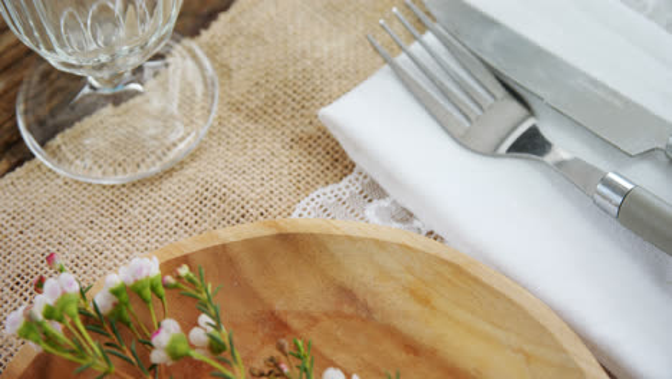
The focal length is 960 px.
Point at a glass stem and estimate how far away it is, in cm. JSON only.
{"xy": [108, 82], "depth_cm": 35.6}
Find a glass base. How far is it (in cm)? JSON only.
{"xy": [119, 117], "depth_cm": 35.7}
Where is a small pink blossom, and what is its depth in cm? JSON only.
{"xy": [138, 270], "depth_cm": 26.3}
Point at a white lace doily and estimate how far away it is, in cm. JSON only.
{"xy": [359, 204], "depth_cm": 33.7}
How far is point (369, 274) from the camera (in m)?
0.293
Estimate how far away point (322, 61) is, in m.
0.368
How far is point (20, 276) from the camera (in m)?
0.325
